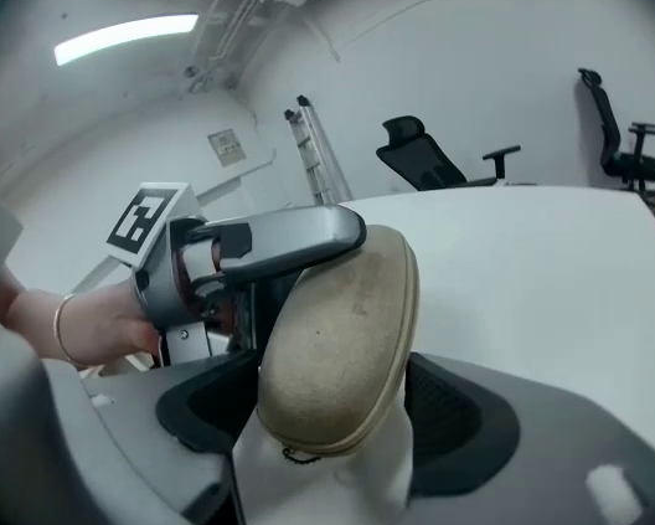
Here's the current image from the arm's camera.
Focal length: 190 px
(1) Can you tell me which is farther away, point column 299, row 102 or point column 254, row 124?
1) point column 299, row 102
2) point column 254, row 124
Solution: 2
(2) In this image, which is closer: point column 400, row 178 or point column 354, row 183?
1) point column 354, row 183
2) point column 400, row 178
Solution: 2
(3) Looking at this photo, what's the depth of point column 476, row 125?
1) 3.8 ft
2) 2.0 ft
Solution: 1
(4) Range to point column 500, row 277?
1) 0.5 ft
2) 0.9 ft
Solution: 1
(5) Distance of point column 293, row 173 from the lens?
1) 4.4 ft
2) 9.3 ft
Solution: 2
(6) Can you measure point column 476, row 125 to point column 299, row 102?
1) 6.4 ft
2) 12.3 ft
Solution: 1
(7) How distant is point column 400, row 178 from point column 354, row 183?
1) 2.0 ft
2) 0.7 ft
3) 1.4 ft
4) 1.0 ft
Solution: 1
